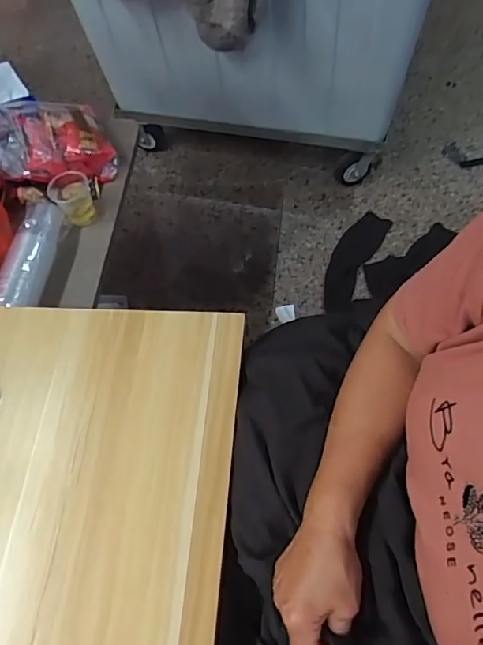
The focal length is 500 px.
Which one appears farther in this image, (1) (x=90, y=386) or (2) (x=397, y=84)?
(2) (x=397, y=84)

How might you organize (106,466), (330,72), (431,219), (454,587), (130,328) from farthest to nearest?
(431,219) → (330,72) → (130,328) → (106,466) → (454,587)

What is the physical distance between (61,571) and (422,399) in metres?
0.349

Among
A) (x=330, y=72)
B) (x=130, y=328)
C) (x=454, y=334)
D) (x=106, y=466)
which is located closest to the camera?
(x=454, y=334)

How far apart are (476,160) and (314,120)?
54.6cm

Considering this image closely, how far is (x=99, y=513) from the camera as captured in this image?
464 mm

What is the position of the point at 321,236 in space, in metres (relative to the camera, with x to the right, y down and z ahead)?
(0.229, -0.246, 1.431)

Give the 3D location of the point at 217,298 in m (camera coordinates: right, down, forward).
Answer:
(-0.066, -0.065, 1.365)

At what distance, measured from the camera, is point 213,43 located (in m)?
1.097

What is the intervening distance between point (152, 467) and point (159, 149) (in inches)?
52.59

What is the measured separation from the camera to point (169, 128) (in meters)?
1.558

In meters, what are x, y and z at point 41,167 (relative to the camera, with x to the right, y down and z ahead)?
(-0.336, -0.259, 0.834)

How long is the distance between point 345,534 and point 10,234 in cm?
68.1

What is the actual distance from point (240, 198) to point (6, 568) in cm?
129.0

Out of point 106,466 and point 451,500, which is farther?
point 106,466

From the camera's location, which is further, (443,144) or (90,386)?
(443,144)

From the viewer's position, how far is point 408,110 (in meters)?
1.601

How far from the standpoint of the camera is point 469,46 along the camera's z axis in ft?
5.761

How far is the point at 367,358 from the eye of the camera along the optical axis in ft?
1.408

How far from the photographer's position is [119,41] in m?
1.159

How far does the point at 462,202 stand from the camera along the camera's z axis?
4.699 ft

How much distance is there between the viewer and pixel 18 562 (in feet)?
1.475

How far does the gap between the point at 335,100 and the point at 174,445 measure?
107.0 cm
